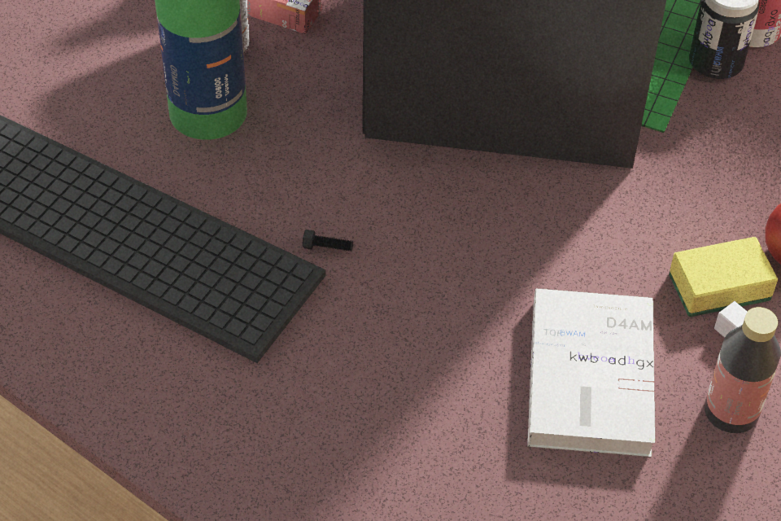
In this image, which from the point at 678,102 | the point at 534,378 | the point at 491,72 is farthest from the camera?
the point at 678,102

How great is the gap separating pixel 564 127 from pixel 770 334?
38.4 centimetres

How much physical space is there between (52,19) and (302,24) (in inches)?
11.74

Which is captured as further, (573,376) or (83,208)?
(83,208)

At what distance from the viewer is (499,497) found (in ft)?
5.06

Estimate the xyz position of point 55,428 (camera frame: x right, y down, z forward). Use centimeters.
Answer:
(-32.6, 16.3, 159.1)

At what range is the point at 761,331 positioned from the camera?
1486 mm

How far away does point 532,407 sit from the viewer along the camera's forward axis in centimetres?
157.6

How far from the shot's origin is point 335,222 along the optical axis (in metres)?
1.75

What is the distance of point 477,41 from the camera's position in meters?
1.69

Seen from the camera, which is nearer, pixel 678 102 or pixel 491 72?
pixel 491 72

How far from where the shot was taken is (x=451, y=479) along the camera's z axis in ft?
5.10

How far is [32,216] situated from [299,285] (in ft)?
0.98

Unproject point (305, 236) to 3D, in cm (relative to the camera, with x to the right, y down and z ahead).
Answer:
(-8.9, -2.5, 171.4)

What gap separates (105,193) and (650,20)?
60.1 cm

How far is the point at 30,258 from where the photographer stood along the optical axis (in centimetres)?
171.2

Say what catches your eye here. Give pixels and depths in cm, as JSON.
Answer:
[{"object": "keyboard", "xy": [149, 244], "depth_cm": 170.5}, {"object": "book", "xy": [591, 373], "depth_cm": 160.3}]

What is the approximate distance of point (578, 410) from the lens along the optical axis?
5.168 ft
